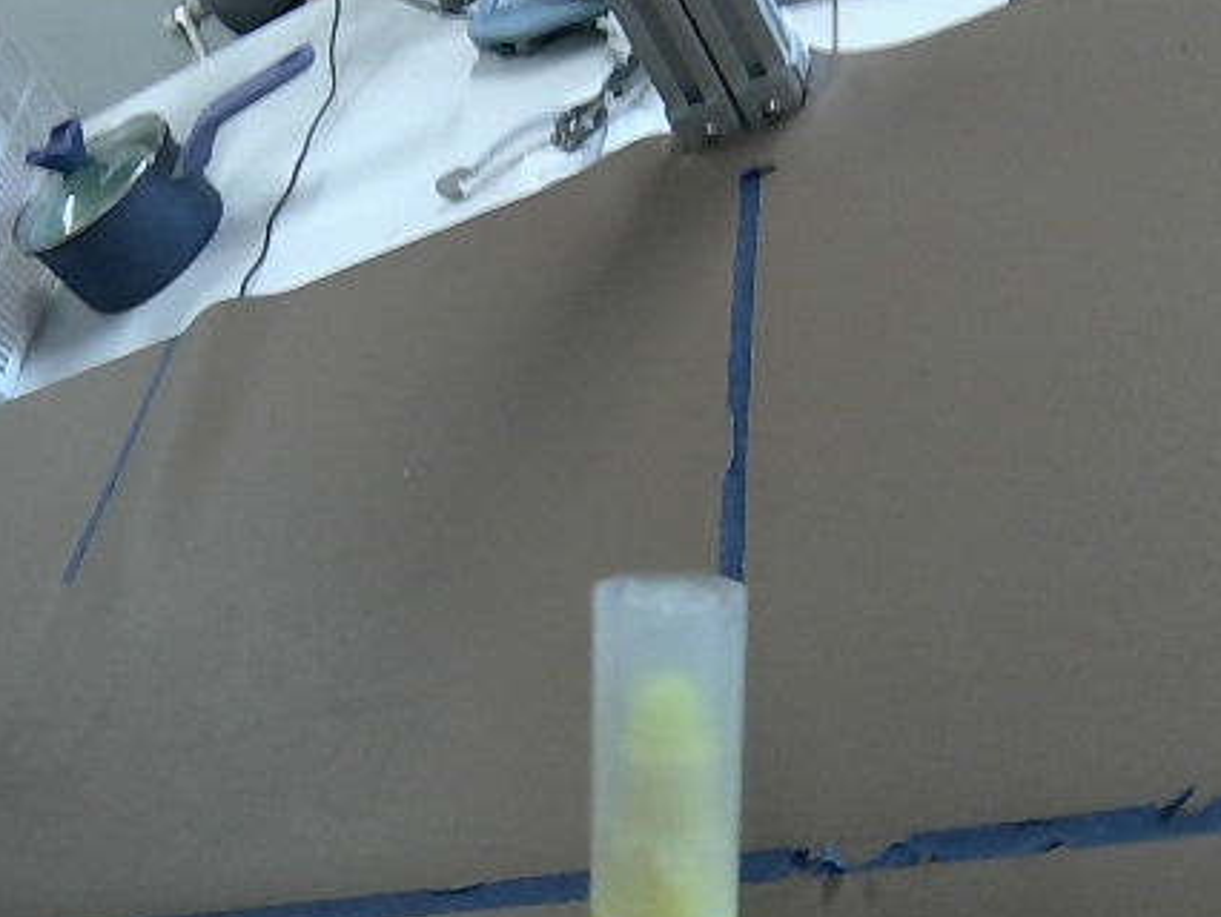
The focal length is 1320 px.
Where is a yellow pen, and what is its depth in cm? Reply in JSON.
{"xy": [666, 631], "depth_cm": 13.4}
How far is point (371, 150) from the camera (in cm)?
110.1
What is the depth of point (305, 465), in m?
0.67
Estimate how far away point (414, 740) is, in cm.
50.6
